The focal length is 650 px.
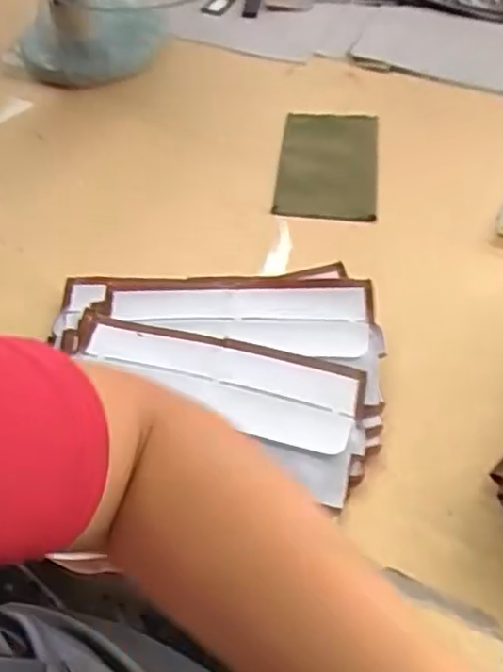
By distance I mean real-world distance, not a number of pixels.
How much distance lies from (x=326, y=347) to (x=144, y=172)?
16.13 inches

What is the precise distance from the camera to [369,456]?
50.0 centimetres

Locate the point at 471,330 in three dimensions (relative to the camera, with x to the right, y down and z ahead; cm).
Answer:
(19.2, -0.5, 58.7)

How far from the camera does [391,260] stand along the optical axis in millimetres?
616

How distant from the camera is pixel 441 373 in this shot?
21.83 inches

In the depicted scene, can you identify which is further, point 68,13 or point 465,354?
point 68,13

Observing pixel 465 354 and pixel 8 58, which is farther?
pixel 8 58

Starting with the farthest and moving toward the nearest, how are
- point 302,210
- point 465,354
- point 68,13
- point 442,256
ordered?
point 68,13, point 302,210, point 442,256, point 465,354

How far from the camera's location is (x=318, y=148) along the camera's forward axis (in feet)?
2.492

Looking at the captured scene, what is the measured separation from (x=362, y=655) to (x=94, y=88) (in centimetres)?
81.0

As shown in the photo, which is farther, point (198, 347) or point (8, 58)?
point (8, 58)

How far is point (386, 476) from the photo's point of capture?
0.500 m

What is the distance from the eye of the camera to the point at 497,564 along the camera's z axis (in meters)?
0.453

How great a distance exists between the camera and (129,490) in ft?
0.857

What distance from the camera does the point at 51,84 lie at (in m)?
0.866

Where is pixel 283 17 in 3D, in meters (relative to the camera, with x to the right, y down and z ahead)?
(0.045, -0.479, 0.992)

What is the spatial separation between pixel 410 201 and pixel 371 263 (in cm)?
36.5

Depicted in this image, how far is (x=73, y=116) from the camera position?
838 millimetres

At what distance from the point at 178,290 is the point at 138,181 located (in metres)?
0.308

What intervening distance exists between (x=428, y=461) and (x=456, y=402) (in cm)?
6.1

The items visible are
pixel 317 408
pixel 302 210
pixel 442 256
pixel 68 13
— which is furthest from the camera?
pixel 68 13

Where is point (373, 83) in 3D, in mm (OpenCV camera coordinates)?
(153, -321, 845)

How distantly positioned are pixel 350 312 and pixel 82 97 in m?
0.515
